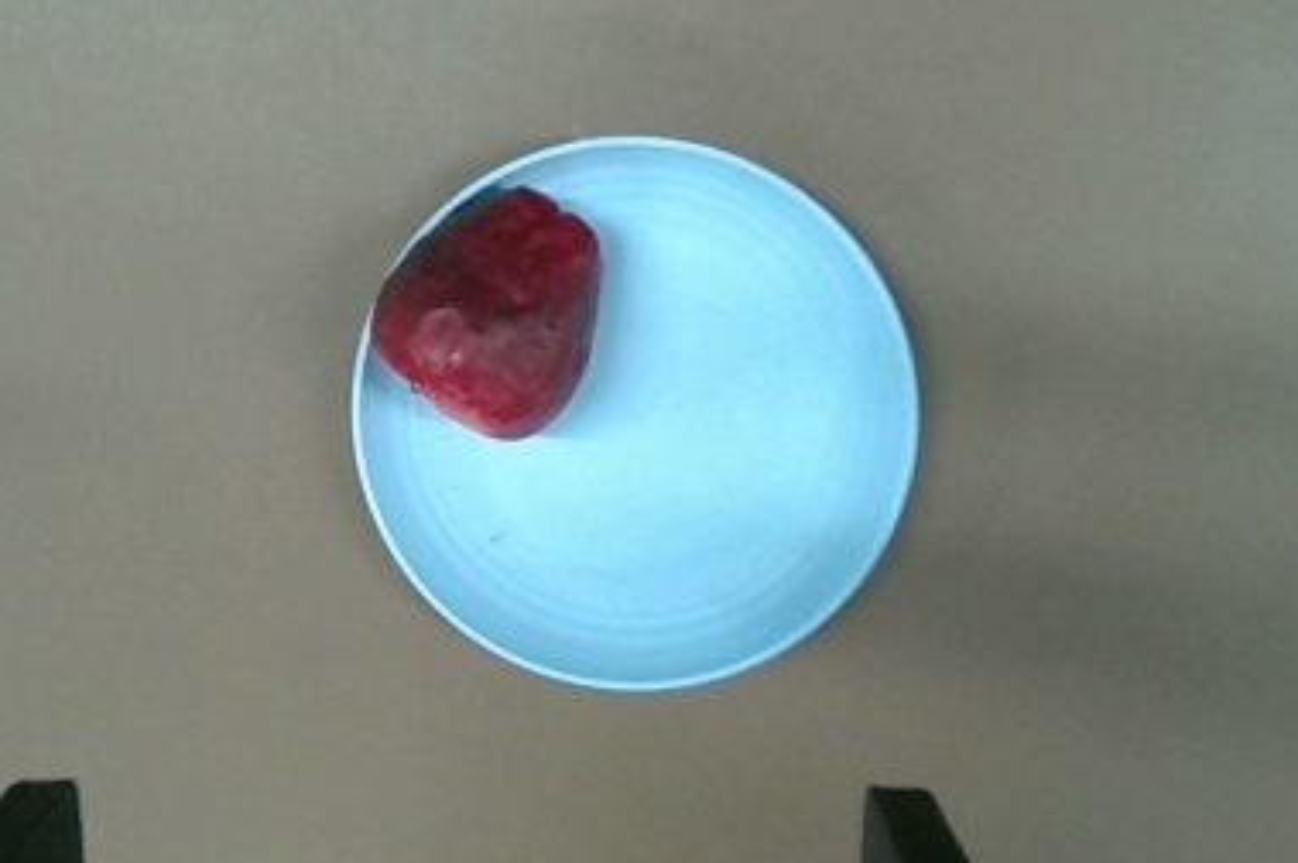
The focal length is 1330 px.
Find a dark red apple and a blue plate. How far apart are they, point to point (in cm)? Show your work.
Dark red apple: at (488, 313), depth ≈ 41.1 cm
Blue plate: at (649, 546), depth ≈ 49.6 cm
Gap in the image plane ≈ 10.0 cm
Depth gap = 49.6 - 41.1 = 8.5 cm
Straight-line distance = √(gap in the image plane² + depth gap²) = √(10.0² + 8.5²) = 13.1 cm
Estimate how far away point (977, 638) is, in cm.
49.7
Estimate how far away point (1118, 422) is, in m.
0.480
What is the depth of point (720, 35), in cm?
47.1
